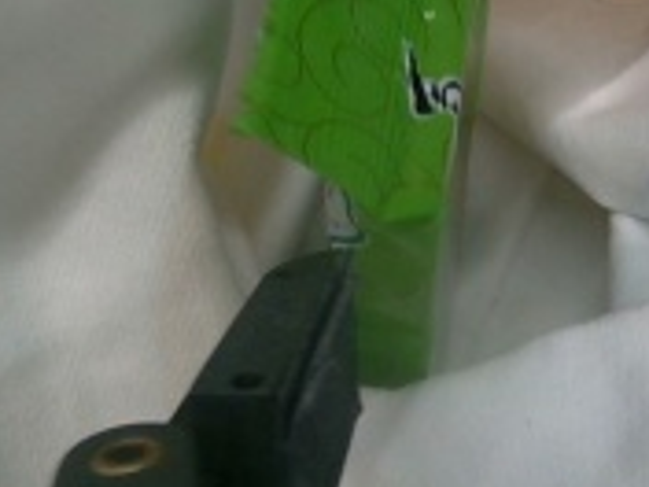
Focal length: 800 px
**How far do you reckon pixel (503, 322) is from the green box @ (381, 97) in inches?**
5.6

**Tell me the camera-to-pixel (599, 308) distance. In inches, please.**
9.8

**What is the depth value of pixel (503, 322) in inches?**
9.6

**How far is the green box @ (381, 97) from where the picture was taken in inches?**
4.7

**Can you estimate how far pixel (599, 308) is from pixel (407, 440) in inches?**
4.7

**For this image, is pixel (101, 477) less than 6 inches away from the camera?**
Yes.

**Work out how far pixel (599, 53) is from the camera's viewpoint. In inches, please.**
10.1

